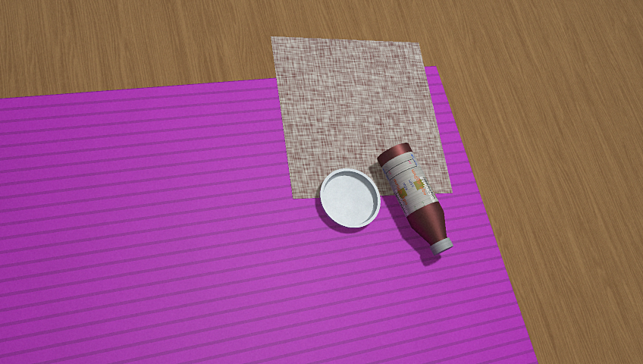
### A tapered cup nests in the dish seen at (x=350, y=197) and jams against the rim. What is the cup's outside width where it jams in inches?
3 inches.

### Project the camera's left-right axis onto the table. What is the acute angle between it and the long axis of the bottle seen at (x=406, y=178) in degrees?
64 deg.

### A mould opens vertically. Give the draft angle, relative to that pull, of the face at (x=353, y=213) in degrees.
90 deg.

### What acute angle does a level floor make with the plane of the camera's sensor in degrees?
28 deg.

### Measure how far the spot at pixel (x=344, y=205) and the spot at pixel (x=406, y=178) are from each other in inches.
4 inches.

